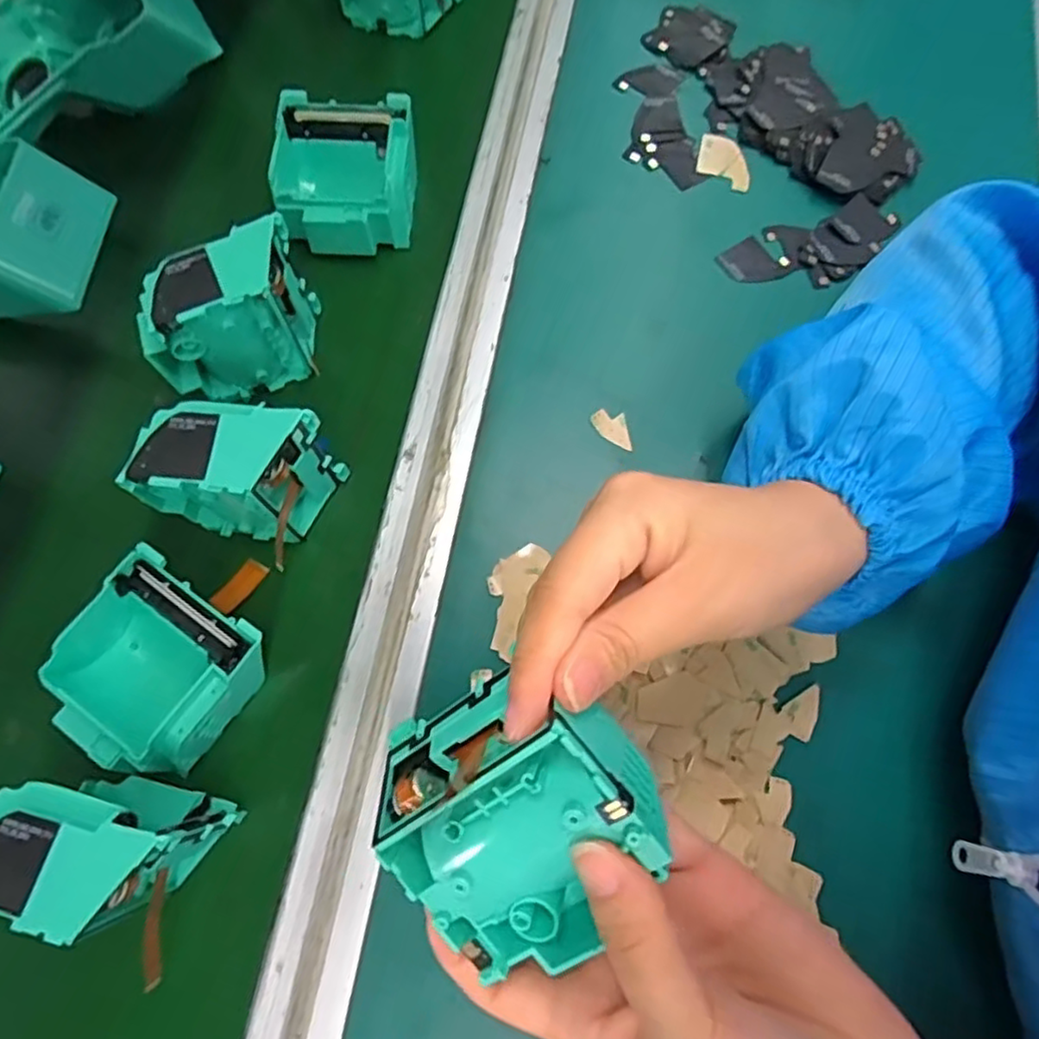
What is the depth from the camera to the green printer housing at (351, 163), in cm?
38.0
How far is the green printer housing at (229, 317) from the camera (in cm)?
33.4
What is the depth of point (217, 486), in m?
0.287
